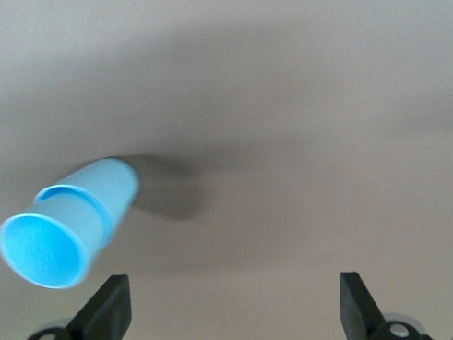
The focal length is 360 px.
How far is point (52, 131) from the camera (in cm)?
39.2
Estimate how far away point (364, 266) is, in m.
0.41
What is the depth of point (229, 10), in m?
0.32
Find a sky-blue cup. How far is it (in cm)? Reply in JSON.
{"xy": [50, 243], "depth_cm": 29.3}
